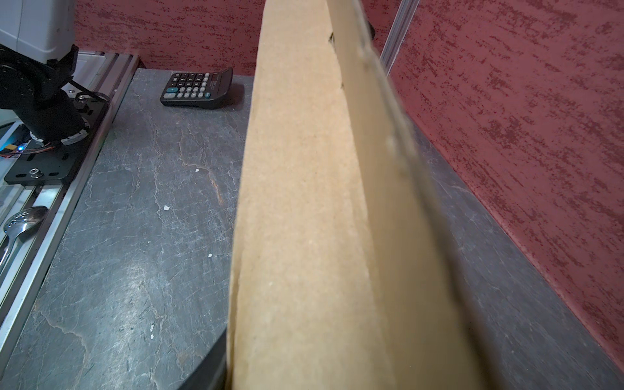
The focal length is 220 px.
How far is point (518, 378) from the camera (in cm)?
27.6
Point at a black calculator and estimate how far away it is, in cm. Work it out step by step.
Position in the image: (196, 90)
Endpoints: (161, 93), (230, 87)
Span in pixels = sqrt((230 - 161)^2 + (93 - 87)^2) = 69 px
Real span: about 14.7 cm
Depth = focal length * real span / span in pixels = 220 * 14.7 / 69 = 46.9 cm
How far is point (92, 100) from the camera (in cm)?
42.6
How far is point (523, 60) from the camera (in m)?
0.403
